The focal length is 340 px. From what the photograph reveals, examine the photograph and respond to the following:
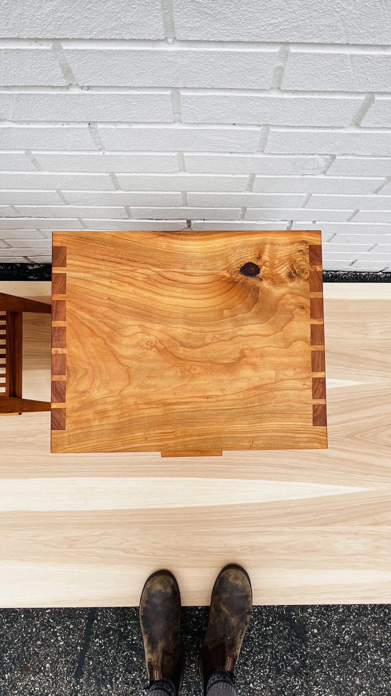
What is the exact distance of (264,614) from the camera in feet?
4.19

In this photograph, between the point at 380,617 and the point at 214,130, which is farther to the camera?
the point at 380,617

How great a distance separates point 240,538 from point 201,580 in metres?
0.17

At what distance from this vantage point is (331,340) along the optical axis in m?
1.07

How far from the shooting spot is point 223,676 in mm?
1116

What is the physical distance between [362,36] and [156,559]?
49.3 inches

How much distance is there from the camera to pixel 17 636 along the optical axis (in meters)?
1.28

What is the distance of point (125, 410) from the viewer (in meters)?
0.66

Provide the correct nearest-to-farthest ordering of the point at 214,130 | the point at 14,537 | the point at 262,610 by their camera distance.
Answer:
the point at 214,130 < the point at 14,537 < the point at 262,610

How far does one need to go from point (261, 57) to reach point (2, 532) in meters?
1.29

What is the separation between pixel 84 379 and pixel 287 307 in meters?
0.42

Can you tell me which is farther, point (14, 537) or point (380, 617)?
point (380, 617)

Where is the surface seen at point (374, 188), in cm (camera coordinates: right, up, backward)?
(40, 35, -77)

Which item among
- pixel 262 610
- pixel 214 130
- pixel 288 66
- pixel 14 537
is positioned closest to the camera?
pixel 288 66

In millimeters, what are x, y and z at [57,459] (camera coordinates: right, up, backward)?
(-424, -340, -1055)

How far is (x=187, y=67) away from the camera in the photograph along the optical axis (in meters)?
0.48

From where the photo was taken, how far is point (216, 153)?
65cm

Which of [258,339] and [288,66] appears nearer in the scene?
[288,66]

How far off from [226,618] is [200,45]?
56.4 inches

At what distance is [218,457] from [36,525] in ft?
1.92

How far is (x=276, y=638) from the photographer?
1.27 meters

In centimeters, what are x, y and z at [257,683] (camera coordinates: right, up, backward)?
(23, -122, -125)

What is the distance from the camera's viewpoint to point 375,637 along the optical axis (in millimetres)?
1291
